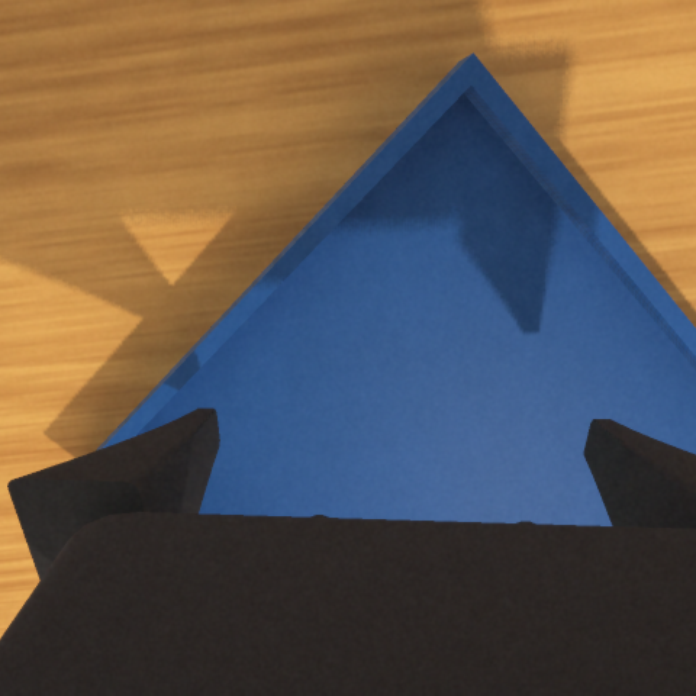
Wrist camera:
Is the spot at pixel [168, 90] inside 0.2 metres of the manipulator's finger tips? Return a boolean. true
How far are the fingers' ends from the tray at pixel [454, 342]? about 0.035 metres
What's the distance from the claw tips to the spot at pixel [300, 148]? about 0.080 metres
